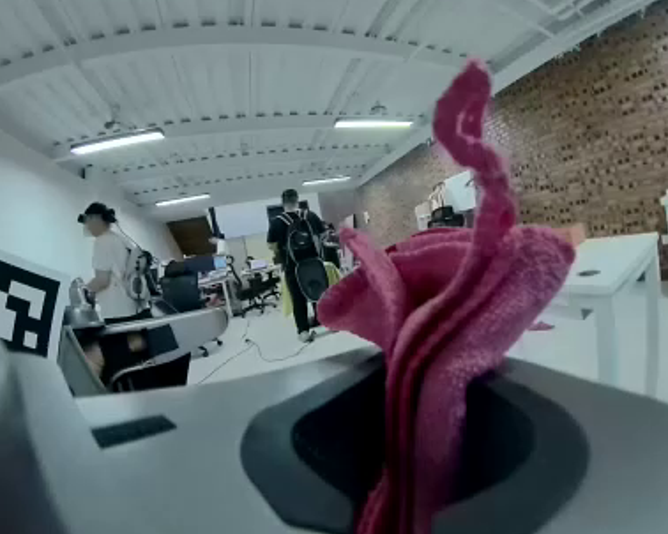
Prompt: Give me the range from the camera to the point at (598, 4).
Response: The camera is 84.0 cm from the point at (598, 4).

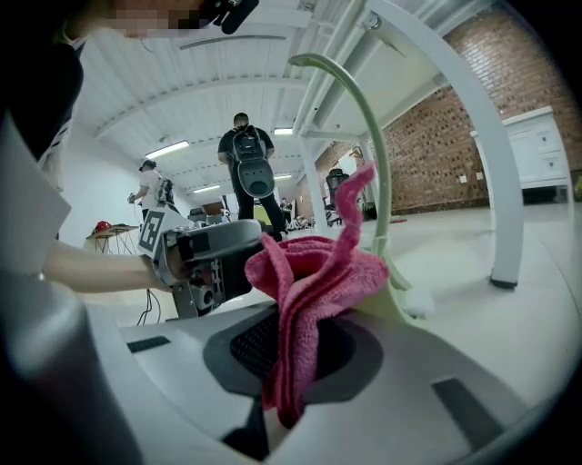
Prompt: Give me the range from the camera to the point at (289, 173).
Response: The camera is 605.8 cm from the point at (289, 173).

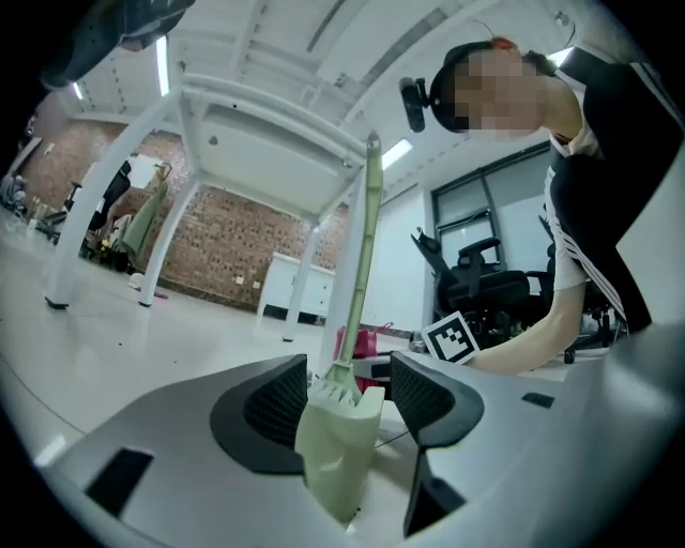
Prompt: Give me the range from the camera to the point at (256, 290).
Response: The camera is 210.8 cm from the point at (256, 290).

